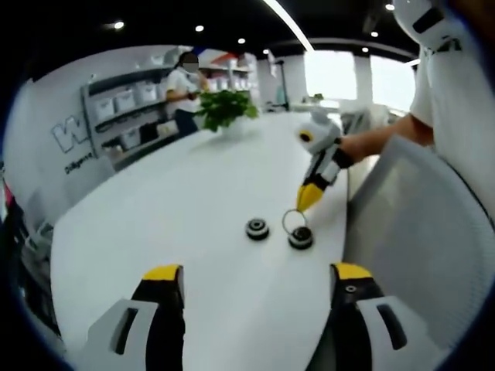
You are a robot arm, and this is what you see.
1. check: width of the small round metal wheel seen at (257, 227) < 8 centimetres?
Yes.
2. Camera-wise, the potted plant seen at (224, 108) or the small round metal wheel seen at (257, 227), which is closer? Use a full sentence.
Of the potted plant seen at (224, 108) and the small round metal wheel seen at (257, 227), the camera is closer to the small round metal wheel.
